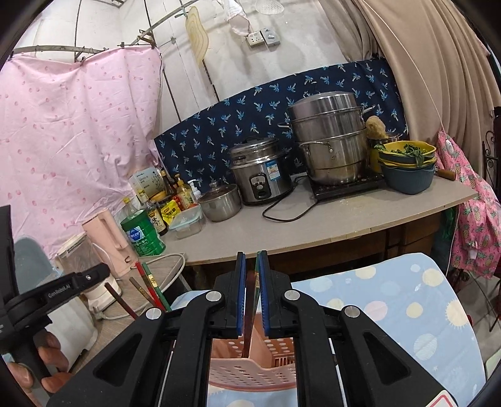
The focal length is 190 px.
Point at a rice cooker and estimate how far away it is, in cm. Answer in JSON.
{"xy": [258, 166], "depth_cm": 75.0}
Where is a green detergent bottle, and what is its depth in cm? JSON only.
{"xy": [143, 236], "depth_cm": 65.7}
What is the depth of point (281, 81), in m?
0.808
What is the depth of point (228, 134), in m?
0.988
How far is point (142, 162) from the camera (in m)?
1.000
